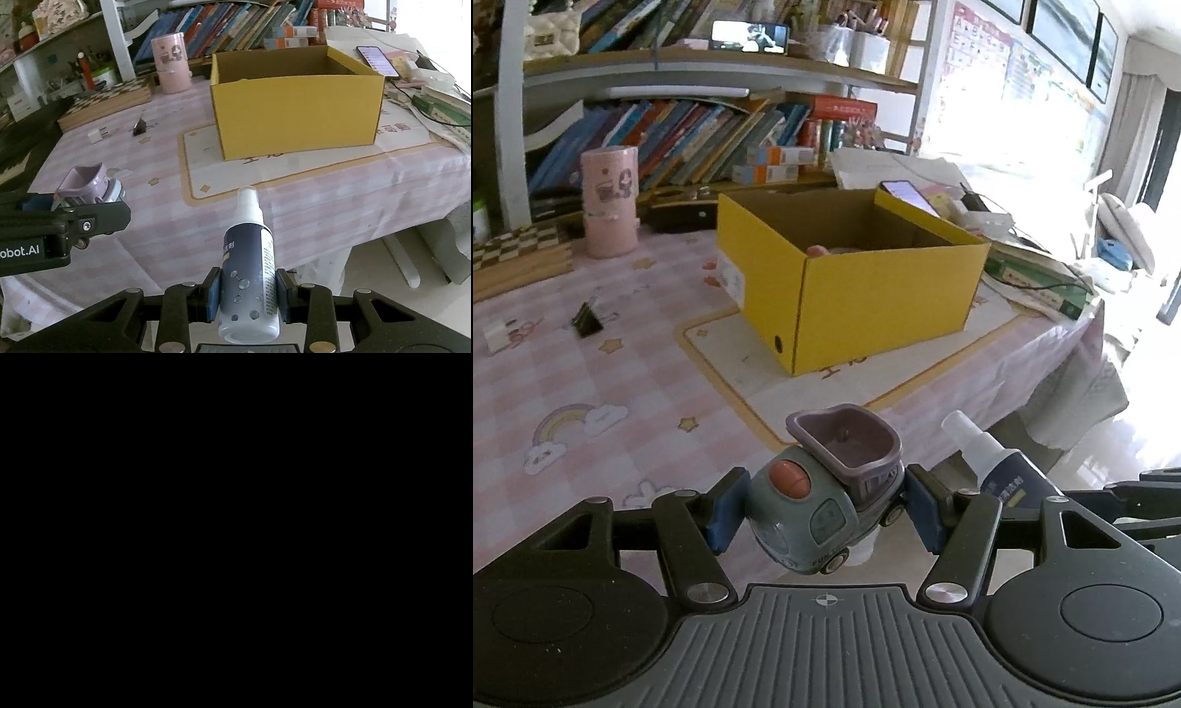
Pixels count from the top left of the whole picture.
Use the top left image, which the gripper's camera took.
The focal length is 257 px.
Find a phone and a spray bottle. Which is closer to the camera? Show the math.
Phone: pixel (376, 59), depth ≈ 54.3 cm
Spray bottle: pixel (247, 269), depth ≈ 12.4 cm
Compare the depths: 12.4 < 54.3
Answer: spray bottle
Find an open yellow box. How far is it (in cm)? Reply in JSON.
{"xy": [297, 119], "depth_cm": 32.4}
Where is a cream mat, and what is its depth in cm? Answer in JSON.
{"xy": [201, 170], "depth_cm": 35.9}
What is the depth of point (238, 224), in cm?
15.4
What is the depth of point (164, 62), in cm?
54.5
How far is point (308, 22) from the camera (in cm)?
70.2
